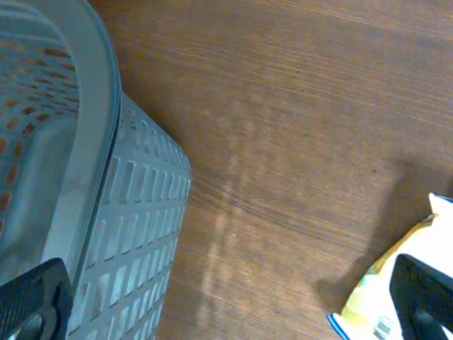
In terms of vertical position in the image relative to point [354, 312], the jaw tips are further up.
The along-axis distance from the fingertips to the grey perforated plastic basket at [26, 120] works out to 32.4 cm.
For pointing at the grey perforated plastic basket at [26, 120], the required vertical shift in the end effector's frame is down.
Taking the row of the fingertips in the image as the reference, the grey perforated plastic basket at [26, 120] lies above it.
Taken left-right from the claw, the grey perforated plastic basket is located 26.5 cm left.
